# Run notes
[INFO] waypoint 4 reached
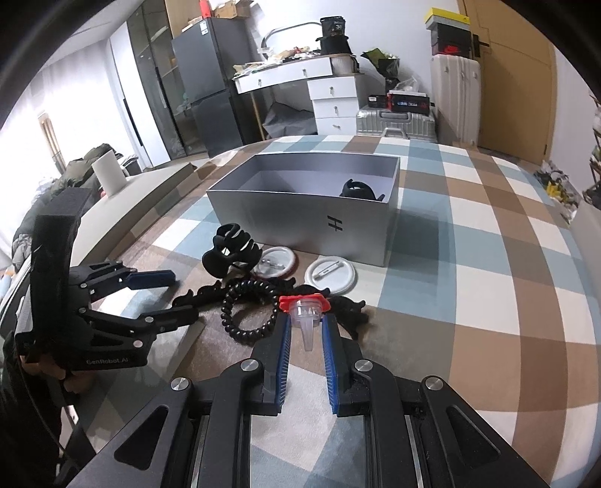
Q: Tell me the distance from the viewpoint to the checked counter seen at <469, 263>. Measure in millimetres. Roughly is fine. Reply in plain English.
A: The checked counter seen at <469, 263> is at a depth of 178 millimeters.
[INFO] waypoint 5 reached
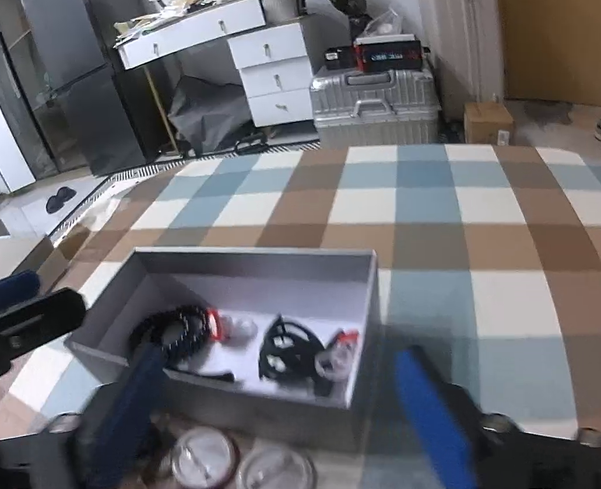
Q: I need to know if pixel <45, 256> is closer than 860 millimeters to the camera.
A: Yes.
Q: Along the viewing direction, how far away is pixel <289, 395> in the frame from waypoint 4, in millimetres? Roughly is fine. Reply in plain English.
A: In camera coordinates, pixel <289, 395> in the frame from waypoint 4 has a depth of 131 millimeters.
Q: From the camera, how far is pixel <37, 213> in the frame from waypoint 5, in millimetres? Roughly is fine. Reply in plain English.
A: Pixel <37, 213> in the frame from waypoint 5 appears at a camera distance of 1904 millimeters.
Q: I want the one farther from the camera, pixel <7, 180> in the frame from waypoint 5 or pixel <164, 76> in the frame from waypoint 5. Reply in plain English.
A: For pixel <7, 180> in the frame from waypoint 5 versus pixel <164, 76> in the frame from waypoint 5, the deeper object is pixel <7, 180> in the frame from waypoint 5.
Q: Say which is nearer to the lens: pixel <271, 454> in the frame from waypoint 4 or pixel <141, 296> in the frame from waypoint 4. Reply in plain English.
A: Between pixel <271, 454> in the frame from waypoint 4 and pixel <141, 296> in the frame from waypoint 4, the one closer to the camera is pixel <271, 454> in the frame from waypoint 4.
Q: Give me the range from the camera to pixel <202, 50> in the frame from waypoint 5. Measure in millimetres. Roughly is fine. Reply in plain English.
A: The scene depth at pixel <202, 50> in the frame from waypoint 5 is 1872 millimeters.
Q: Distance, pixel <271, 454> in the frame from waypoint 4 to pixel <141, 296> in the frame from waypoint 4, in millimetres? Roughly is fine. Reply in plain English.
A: The 3D distance between pixel <271, 454> in the frame from waypoint 4 and pixel <141, 296> in the frame from waypoint 4 comes to 221 millimeters.
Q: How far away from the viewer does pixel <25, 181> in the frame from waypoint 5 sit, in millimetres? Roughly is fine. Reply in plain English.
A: The estimated depth of pixel <25, 181> in the frame from waypoint 5 from the camera is 2304 millimeters.
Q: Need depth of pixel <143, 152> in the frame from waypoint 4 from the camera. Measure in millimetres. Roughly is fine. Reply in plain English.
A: Seen from the camera, pixel <143, 152> in the frame from waypoint 4 lies at a depth of 2330 millimeters.
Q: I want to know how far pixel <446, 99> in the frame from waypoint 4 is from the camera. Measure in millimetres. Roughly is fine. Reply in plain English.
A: The estimated depth of pixel <446, 99> in the frame from waypoint 4 from the camera is 955 millimeters.
